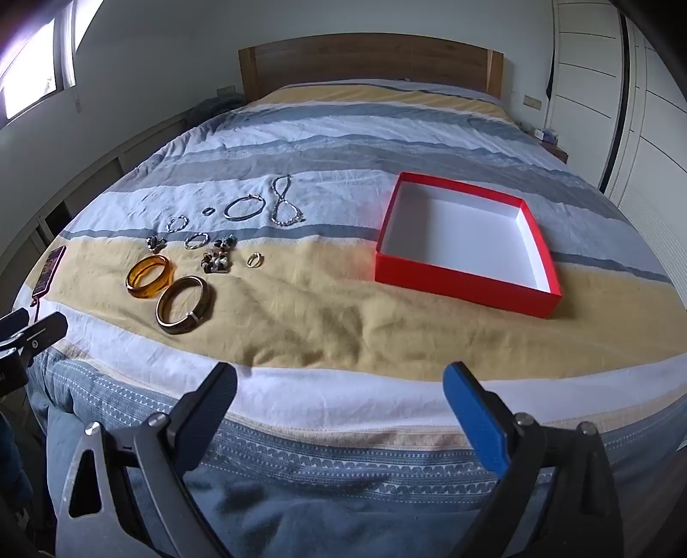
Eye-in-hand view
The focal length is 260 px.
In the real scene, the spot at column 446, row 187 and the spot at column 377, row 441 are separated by 14.0 inches, point to point.
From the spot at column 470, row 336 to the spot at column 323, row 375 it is 5.3 inches.
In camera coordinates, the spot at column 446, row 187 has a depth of 14.1 inches.
